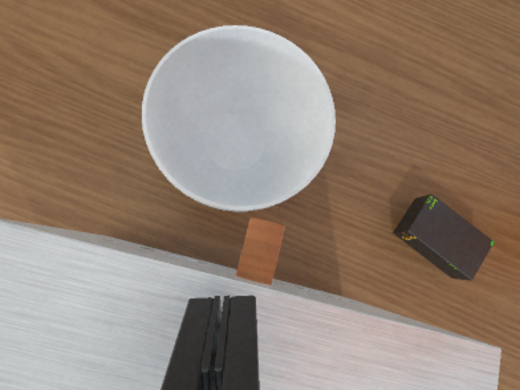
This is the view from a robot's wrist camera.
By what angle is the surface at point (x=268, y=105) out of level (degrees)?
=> ~42 deg
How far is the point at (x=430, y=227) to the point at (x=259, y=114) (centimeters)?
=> ~18.1cm
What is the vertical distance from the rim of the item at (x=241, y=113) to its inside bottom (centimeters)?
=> ~7.4cm
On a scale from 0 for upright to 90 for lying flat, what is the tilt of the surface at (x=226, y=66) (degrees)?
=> ~31 deg
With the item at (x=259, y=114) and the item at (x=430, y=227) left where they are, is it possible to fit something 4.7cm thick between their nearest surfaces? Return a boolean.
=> true
